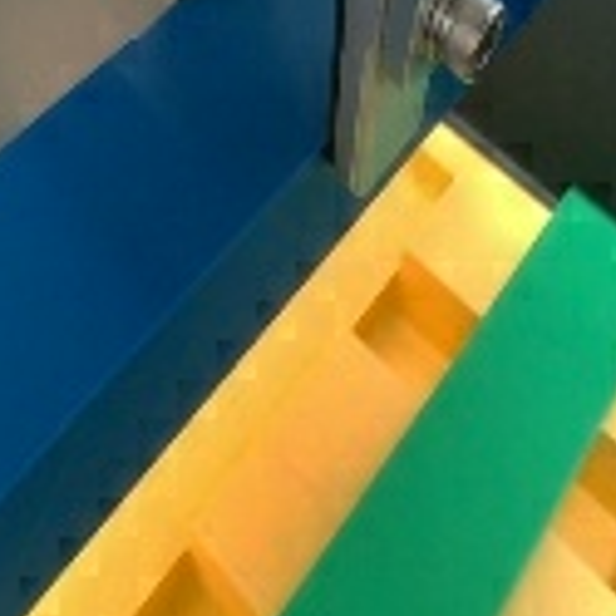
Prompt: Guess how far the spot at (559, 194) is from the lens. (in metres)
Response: The spot at (559, 194) sits about 0.353m away.

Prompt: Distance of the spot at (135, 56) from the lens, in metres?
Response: Maybe 0.134m.

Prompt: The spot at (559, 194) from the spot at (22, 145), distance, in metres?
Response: Somewhere around 0.281m.

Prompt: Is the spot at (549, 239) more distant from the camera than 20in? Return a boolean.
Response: false

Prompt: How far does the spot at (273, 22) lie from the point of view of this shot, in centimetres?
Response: The camera is 14.1cm from the spot at (273, 22).

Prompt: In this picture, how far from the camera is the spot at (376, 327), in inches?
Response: Close to 11.0in.

